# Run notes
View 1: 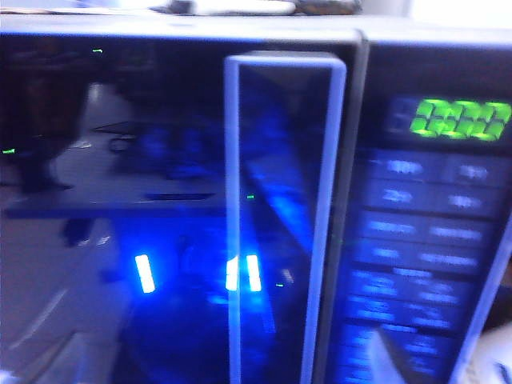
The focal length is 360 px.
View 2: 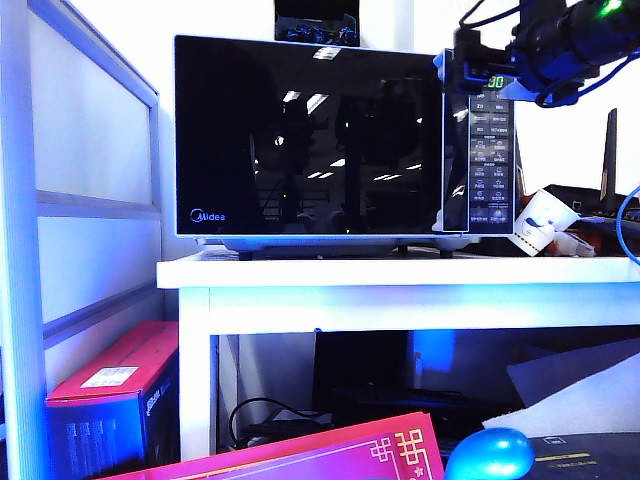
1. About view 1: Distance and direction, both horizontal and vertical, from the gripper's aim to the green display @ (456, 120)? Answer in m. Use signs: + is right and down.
+0.087, -0.029
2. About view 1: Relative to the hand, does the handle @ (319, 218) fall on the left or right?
right
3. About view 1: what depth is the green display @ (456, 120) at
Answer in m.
0.148
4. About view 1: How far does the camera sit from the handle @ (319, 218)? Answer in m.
0.141
